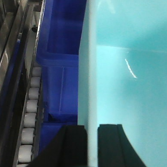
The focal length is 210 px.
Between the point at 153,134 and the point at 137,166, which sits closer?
the point at 137,166

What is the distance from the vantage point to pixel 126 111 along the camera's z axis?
0.21 m

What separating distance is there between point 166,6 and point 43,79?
258mm

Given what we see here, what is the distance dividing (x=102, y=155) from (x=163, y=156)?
0.15m

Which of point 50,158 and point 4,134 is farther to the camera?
point 4,134

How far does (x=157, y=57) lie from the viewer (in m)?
0.24

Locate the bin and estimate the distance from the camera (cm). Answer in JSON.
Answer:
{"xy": [161, 95], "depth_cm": 22.6}

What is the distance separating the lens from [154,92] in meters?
0.23

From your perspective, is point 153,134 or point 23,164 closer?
point 153,134

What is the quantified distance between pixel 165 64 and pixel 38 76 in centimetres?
39.2

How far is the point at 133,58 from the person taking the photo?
0.788ft

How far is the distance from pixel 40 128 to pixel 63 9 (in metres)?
0.47

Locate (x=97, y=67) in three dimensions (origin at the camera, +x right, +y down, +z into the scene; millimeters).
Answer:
(16, -19, 247)

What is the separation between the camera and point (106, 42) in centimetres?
24.3

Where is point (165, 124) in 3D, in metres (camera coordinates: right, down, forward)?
(0.083, 0.042, 0.217)

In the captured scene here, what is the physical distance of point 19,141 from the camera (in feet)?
1.43

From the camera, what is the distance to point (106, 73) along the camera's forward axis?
0.783ft

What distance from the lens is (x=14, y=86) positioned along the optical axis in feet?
1.73
